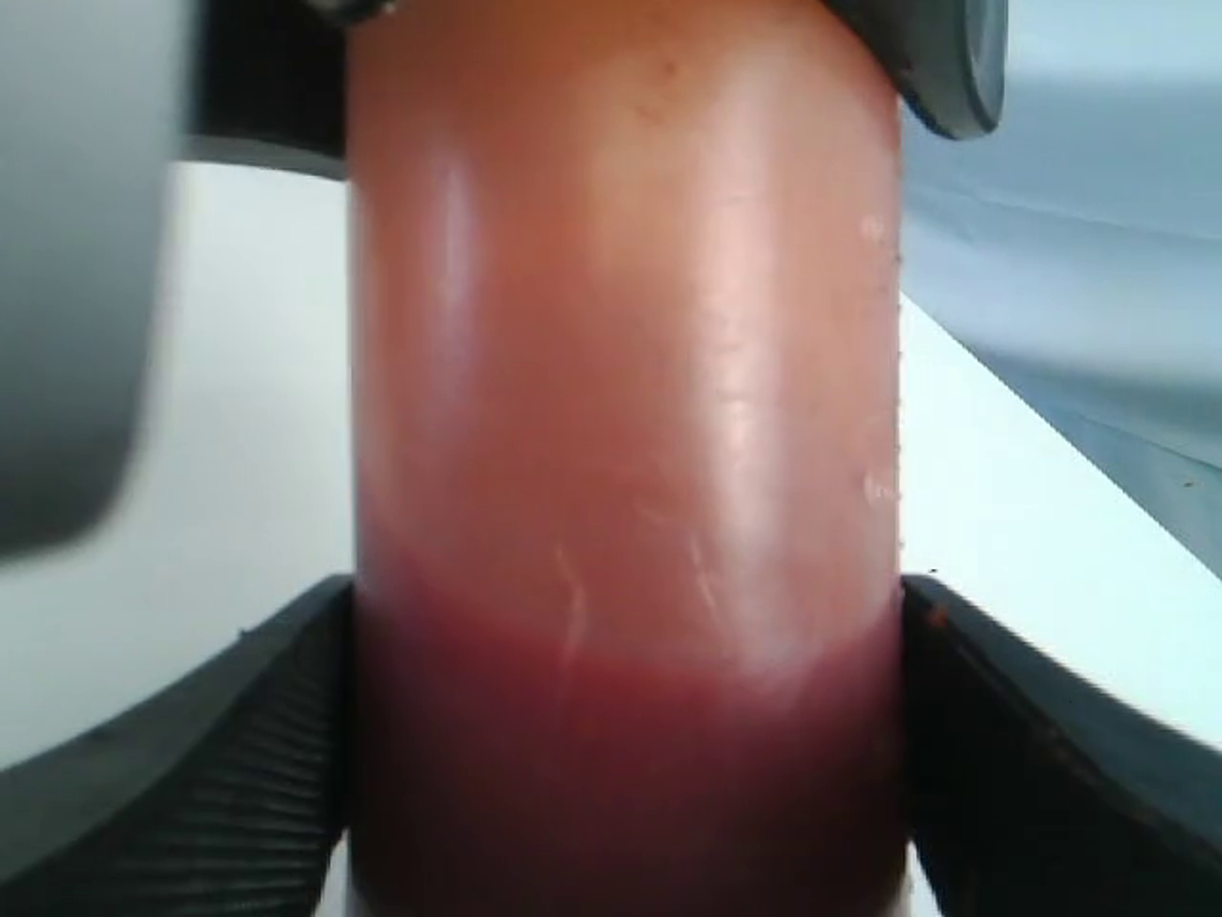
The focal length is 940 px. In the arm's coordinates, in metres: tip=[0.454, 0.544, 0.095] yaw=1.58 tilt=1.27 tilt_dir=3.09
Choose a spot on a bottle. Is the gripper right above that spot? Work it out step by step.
Bottle: pixel (621, 478)
Spot straight below the gripper: (622, 684)
Gap right in the picture ≈ -0.010 m
Gap up in the picture ≈ -0.009 m, after correcting for the viewing angle (in raw pixels, the point is above the landing spot)
Picture right, in the arm's axes = (cos(yaw), sin(yaw)) = (cos(1.58), sin(1.58)) = (-0.009, 1.000)
Picture up, in the arm's axes = (-sin(yaw), cos(yaw)) = (-1.000, -0.009)
Move = gap right × picture right + gap up × picture up = -0.010 × (-0.009, 1.000) + (-0.009) × (-1.000, -0.009) = (0.009, -0.010) m
New position = tip + move = (0.454, 0.544) + (0.009, -0.010) = (0.463, 0.534) m
Distance to move = √(0.009² + (-0.010)²) = 0.013 m
Lined up (within 0.02 m)? 0.013 < 0.02, so yes
